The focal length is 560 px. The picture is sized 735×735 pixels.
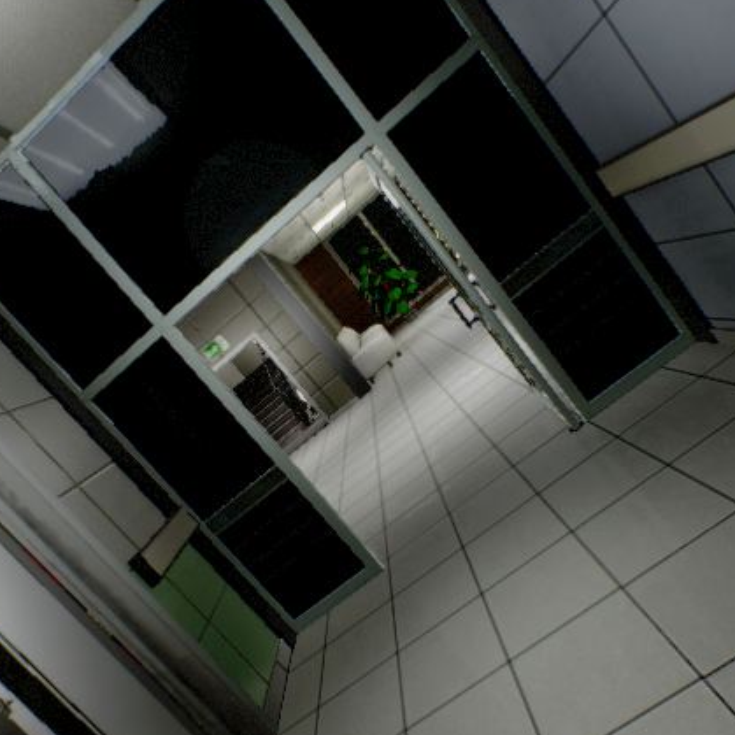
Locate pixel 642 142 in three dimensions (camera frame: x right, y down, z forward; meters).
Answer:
(1.12, -0.90, 2.49)

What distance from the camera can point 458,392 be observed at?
235 inches

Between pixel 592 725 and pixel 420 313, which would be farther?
pixel 420 313

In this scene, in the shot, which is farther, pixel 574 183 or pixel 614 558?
pixel 574 183

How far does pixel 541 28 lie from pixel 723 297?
1492 mm

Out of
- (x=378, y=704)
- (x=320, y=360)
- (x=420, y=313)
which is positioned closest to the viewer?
(x=378, y=704)

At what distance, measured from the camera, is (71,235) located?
3234 mm

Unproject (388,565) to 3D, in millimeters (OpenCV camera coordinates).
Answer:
(127, 1283, 3485)

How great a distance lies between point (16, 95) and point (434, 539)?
130 inches

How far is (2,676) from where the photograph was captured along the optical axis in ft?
8.95

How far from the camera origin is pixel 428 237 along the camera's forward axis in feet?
10.6

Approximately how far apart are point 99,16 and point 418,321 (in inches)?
473

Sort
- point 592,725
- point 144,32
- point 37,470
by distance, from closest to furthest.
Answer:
point 592,725 → point 37,470 → point 144,32

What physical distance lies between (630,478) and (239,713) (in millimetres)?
2201

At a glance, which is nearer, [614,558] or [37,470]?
[614,558]

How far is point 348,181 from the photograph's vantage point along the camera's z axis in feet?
37.7

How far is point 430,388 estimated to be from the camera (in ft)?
23.1

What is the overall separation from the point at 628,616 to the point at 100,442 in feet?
9.23

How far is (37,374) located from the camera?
3.14m

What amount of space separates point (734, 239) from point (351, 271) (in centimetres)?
1421

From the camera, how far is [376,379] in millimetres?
11039

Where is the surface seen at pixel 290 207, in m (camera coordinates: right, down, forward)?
(-0.44, -0.86, 3.21)

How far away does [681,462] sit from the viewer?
2.44 metres
